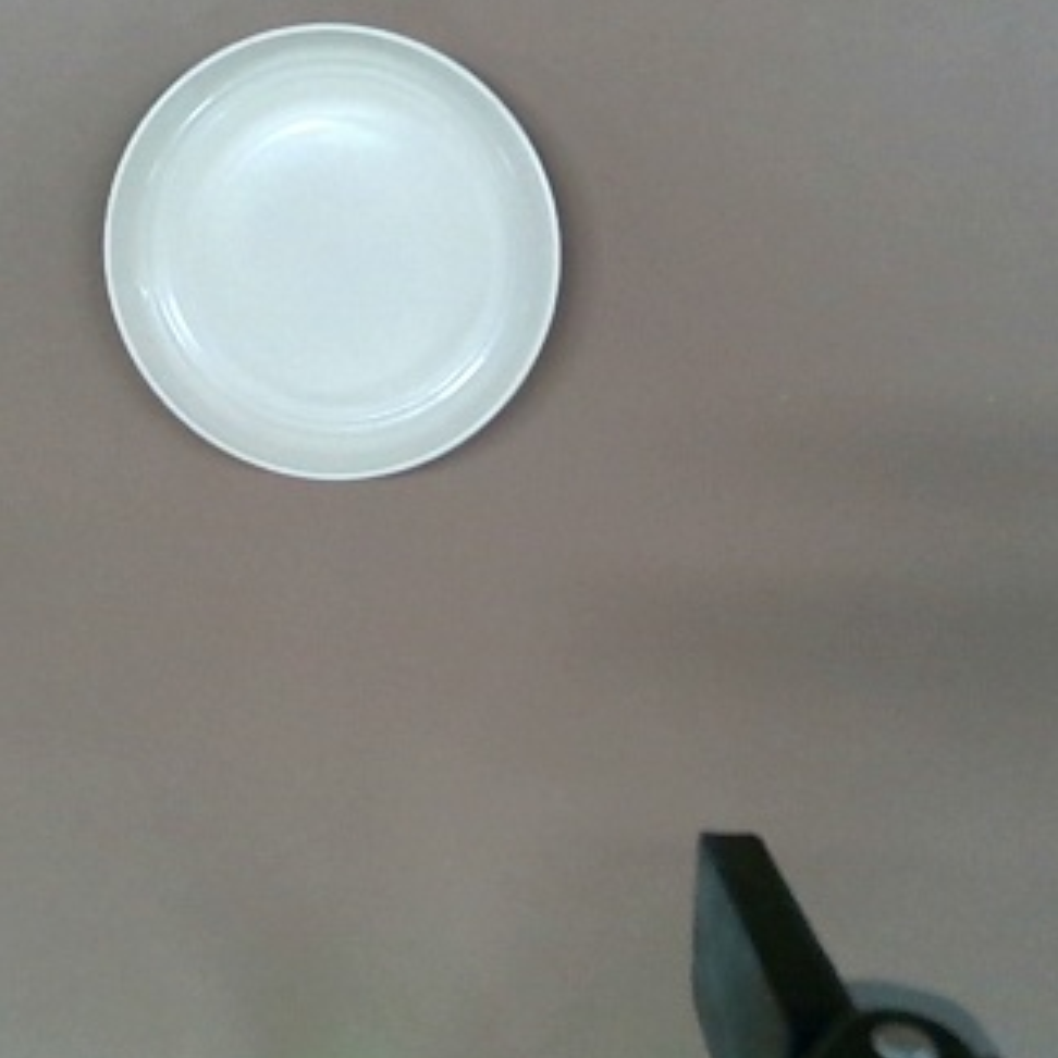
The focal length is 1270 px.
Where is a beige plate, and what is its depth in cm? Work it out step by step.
Position in the image: (334, 249)
Endpoints: (102, 253), (563, 253)
Size in the image = 563 - 102 = 461 px
Actual size ≈ 20.2 cm
Distance from the camera = focal length · actual size / size in the image = 1270 · 20.2 / 461 = 55.6 cm
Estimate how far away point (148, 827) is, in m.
0.65
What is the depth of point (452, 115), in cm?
54.6
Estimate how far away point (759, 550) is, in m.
0.60
